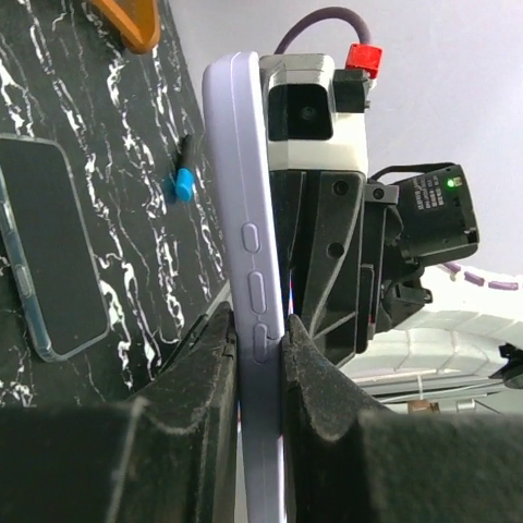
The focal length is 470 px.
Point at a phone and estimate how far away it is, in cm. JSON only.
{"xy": [23, 162], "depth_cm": 31.0}
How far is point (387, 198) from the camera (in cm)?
25.7
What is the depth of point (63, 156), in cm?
35.2
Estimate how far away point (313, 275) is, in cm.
22.8
